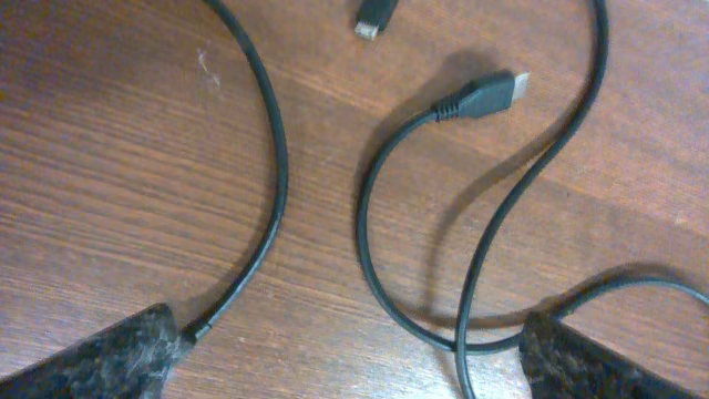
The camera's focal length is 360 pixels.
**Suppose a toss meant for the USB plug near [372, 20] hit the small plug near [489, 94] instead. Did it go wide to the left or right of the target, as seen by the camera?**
Right

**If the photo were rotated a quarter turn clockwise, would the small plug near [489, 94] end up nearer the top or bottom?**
Bottom

